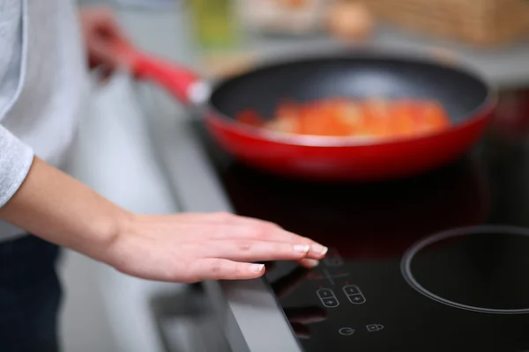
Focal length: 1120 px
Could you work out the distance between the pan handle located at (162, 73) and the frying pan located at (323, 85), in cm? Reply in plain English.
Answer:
Best guess: 16.9 cm.
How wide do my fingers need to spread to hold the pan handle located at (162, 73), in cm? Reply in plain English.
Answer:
I'd say 2.6 cm.
